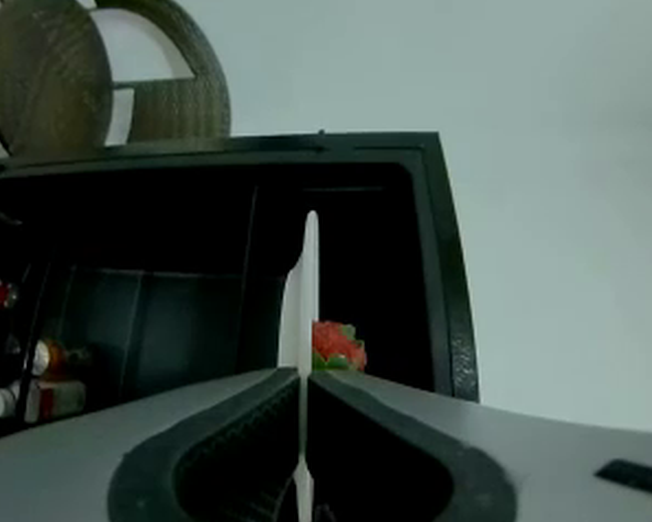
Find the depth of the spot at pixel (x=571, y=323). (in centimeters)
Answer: about 81.8 centimeters
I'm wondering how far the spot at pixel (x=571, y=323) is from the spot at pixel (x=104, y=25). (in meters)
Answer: about 1.510 meters
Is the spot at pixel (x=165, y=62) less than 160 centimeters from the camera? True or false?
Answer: true
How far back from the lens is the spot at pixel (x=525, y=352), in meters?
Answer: about 0.796 meters
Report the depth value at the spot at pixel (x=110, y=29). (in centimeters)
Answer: about 64.7 centimeters
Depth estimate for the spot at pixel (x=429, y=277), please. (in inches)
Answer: about 10.0 inches
